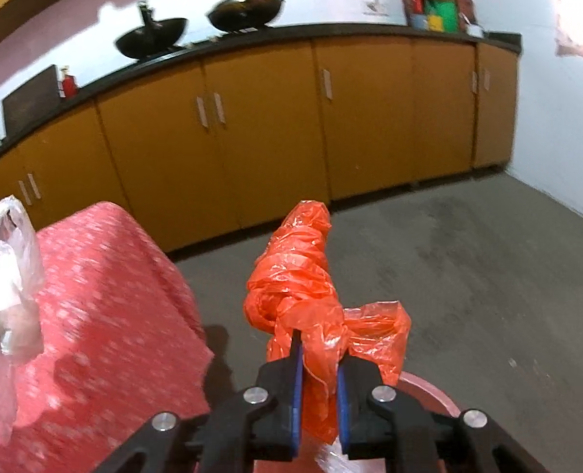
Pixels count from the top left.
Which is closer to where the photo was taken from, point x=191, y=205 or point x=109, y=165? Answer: Pretty sure it's point x=109, y=165.
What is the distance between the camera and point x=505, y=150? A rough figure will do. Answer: 130cm or so.
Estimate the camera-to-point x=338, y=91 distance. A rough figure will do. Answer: About 98cm.
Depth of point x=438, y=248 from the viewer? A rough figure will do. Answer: Close to 95cm.
